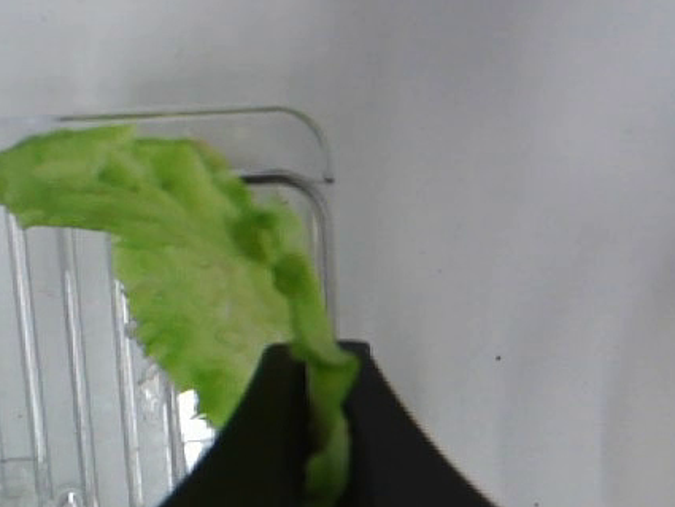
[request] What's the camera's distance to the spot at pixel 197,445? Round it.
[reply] 20 centimeters
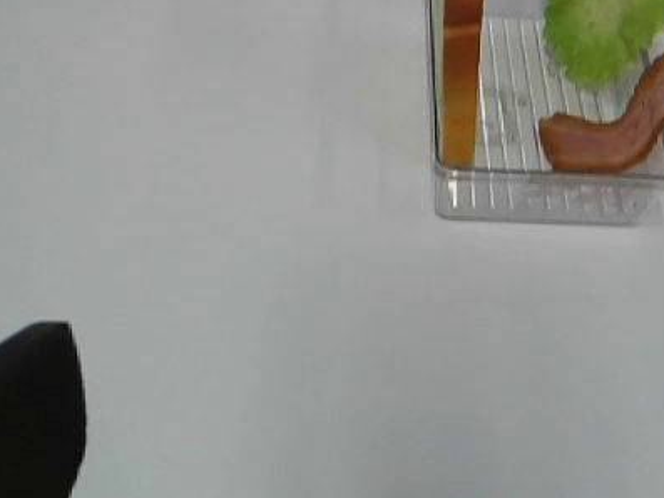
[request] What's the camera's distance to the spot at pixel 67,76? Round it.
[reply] 53 centimeters
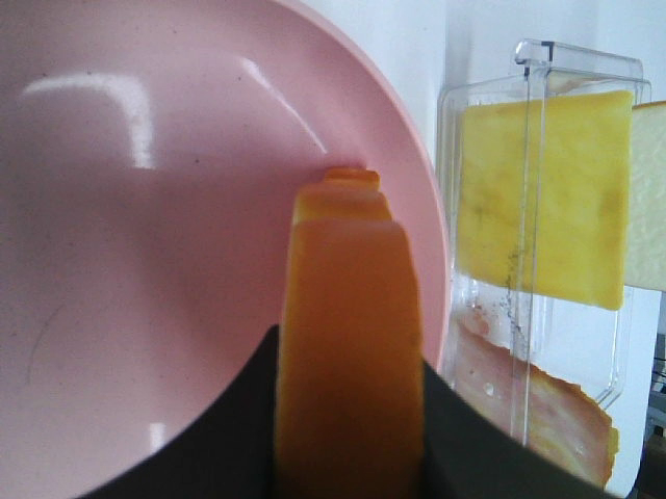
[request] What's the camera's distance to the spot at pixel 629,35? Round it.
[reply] 39 centimeters
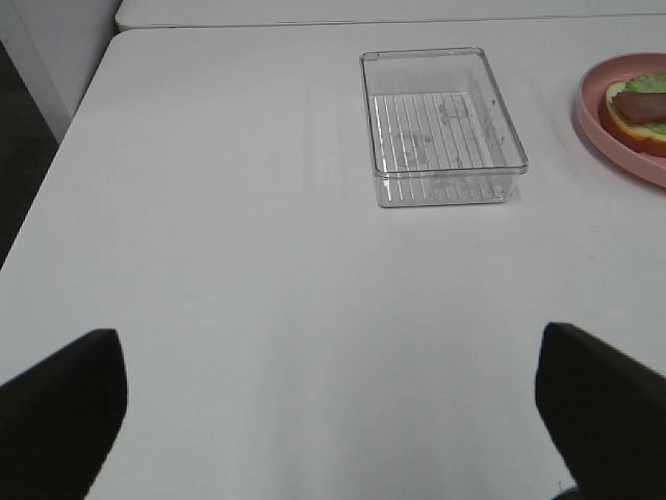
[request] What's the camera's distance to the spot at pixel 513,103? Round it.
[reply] 58 centimeters
